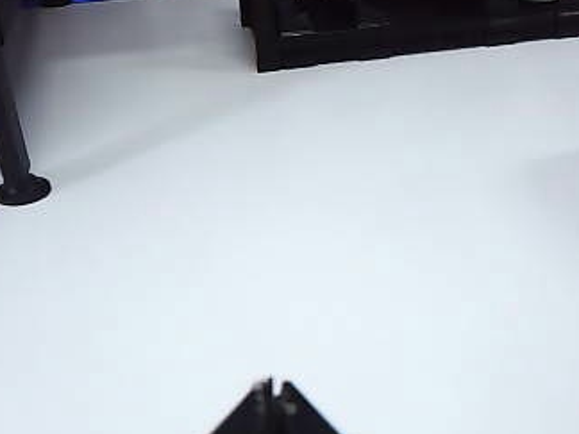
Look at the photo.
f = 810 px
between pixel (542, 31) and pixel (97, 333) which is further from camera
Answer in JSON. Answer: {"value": "pixel (542, 31)"}
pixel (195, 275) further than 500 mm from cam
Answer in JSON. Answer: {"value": false}
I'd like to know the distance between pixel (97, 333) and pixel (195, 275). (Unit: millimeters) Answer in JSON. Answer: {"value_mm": 53}
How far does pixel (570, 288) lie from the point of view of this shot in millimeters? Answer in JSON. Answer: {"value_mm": 336}
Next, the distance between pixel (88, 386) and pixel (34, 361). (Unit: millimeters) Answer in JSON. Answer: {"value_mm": 28}
